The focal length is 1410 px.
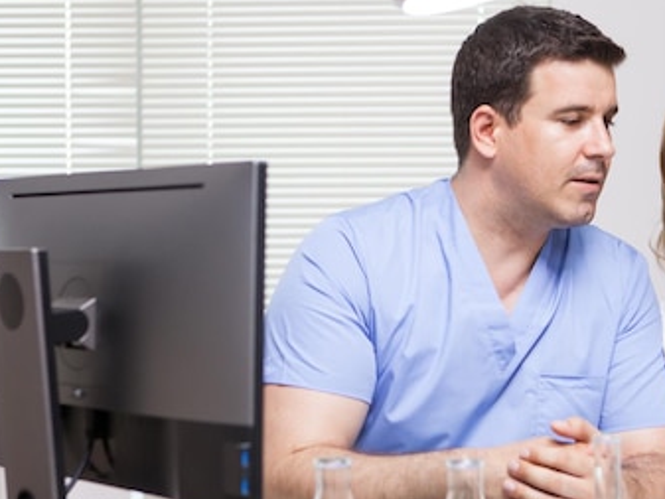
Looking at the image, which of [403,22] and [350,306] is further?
[403,22]

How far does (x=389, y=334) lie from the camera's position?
2.07m

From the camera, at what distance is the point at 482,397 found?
2.07m

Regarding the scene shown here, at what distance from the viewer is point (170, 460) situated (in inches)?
56.6

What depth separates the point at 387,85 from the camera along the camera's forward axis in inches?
136

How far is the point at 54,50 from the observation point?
3.53 metres

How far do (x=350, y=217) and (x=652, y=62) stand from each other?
136 centimetres

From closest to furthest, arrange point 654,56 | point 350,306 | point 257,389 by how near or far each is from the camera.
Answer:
point 257,389
point 350,306
point 654,56

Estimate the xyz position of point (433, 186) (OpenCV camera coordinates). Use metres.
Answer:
(0.16, -0.10, 2.23)

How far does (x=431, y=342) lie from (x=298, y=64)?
1.54 metres

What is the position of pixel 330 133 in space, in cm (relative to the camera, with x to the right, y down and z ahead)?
(0, -29, 347)

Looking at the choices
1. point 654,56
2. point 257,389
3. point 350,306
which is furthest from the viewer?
point 654,56

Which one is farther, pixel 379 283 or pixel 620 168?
pixel 620 168

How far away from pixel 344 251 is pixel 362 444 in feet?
0.96

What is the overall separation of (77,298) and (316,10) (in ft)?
6.70

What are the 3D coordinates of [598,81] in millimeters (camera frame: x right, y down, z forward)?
(395, -249, 2069)

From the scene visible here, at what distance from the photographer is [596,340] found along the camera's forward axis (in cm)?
210

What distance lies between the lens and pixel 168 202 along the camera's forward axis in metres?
1.45

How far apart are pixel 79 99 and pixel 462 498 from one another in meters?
2.35

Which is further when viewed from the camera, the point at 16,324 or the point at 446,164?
the point at 446,164

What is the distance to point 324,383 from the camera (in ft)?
6.53

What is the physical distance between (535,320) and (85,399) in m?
0.79

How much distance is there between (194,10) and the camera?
3.50 meters
